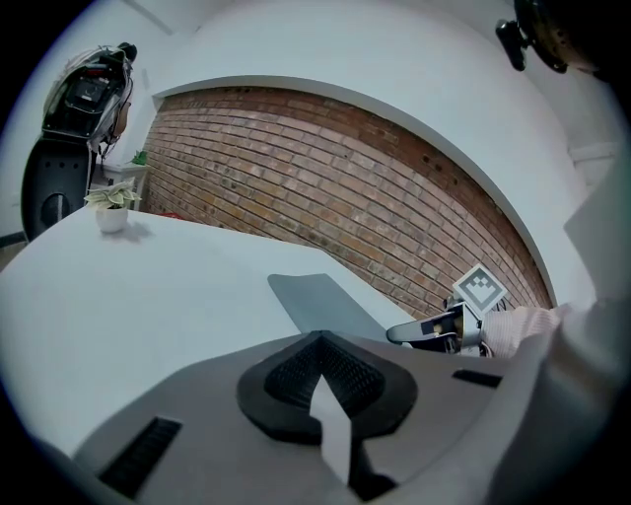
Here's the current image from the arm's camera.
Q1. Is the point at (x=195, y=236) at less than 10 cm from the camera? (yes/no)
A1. no

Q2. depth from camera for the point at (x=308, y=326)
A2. 19.9 cm

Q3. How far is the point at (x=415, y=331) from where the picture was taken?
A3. 18.3 cm

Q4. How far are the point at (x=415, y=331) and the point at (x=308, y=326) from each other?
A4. 16.1 cm

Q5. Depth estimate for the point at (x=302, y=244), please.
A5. 70.1 cm

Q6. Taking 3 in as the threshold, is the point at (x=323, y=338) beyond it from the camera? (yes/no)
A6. yes

